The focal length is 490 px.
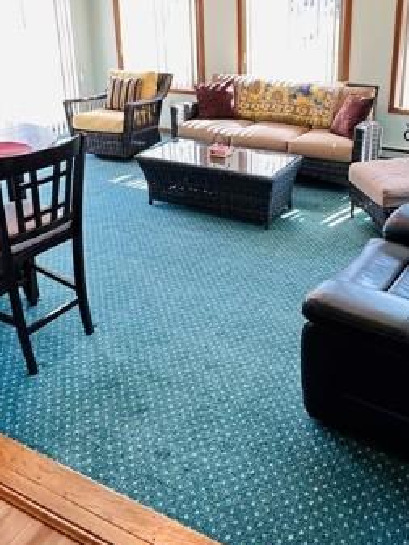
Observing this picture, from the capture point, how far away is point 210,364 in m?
2.31

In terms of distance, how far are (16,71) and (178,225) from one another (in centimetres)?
302

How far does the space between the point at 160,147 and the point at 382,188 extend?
180 centimetres

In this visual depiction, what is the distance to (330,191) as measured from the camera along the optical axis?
4021 millimetres

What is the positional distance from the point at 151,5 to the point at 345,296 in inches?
190

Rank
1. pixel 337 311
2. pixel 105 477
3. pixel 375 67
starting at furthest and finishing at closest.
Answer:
pixel 375 67 → pixel 105 477 → pixel 337 311

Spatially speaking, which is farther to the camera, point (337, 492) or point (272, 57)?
point (272, 57)

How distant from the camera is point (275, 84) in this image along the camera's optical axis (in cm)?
442

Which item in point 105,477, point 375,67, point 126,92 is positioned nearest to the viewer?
point 105,477

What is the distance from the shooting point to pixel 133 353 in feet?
7.92

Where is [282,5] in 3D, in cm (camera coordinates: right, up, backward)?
(76, 266, -439)

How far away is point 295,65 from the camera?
15.1 ft

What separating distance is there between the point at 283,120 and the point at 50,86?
9.23 ft

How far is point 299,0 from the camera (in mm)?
4266

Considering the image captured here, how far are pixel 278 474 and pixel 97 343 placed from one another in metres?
1.04

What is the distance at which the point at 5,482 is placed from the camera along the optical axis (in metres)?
1.63

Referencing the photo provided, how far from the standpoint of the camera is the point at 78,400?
2.21m

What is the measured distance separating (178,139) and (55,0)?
96.9 inches

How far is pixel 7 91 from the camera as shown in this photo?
17.0 feet

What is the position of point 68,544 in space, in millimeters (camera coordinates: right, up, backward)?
(-317, -634, -1497)

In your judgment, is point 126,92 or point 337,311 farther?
point 126,92

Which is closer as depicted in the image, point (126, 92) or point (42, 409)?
point (42, 409)

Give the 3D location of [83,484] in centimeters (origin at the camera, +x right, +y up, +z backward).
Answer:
(-32, -55, -163)
